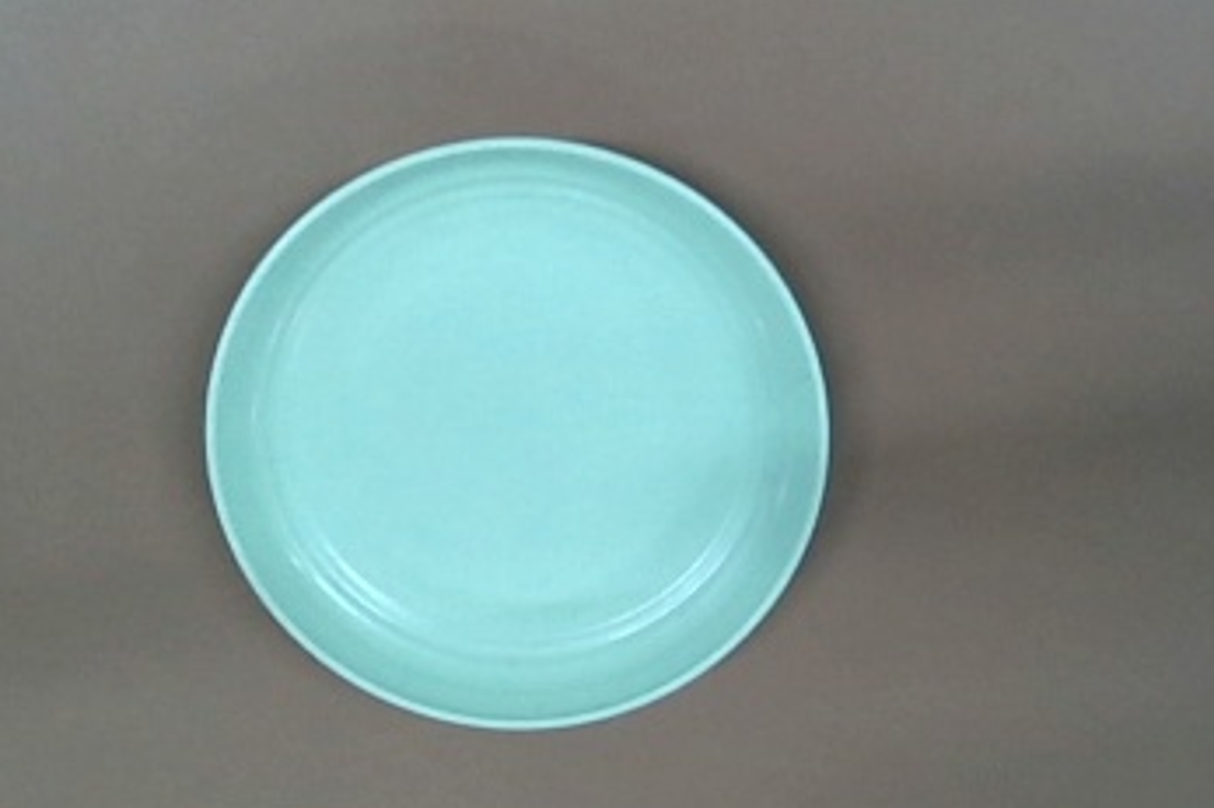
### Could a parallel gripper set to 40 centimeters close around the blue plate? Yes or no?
Yes

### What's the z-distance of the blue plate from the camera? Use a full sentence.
The blue plate lies at roughly 45.2 centimeters from the camera.

